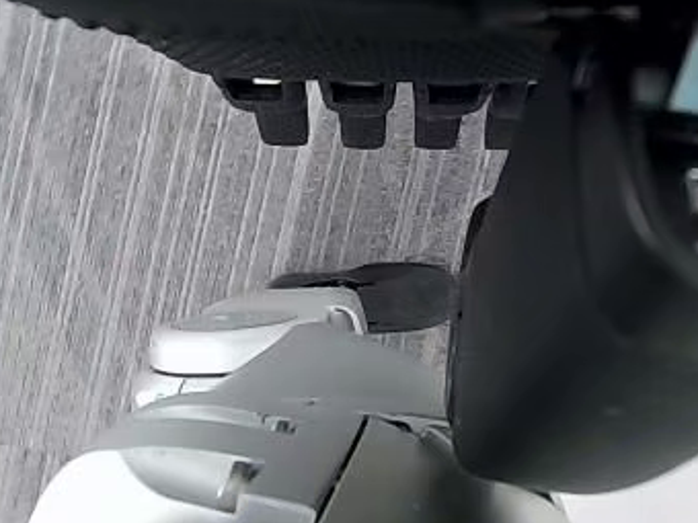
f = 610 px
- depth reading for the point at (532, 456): 3 inches
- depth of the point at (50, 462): 26 inches
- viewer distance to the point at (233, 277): 25 inches
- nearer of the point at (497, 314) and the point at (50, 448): the point at (497, 314)
